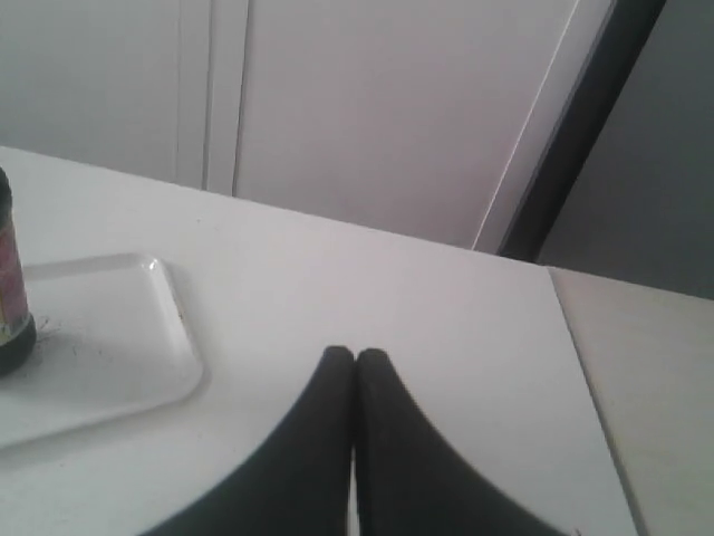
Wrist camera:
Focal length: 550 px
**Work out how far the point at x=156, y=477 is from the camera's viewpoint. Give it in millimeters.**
401 millimeters.

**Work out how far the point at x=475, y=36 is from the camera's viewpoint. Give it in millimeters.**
957 millimeters.

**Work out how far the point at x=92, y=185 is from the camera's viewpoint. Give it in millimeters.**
675 millimeters.

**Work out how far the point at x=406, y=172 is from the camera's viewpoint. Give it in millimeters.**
1120 millimeters.

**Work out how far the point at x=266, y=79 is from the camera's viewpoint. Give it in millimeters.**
1051 millimeters.

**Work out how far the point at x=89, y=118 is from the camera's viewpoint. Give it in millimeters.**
1126 millimeters.

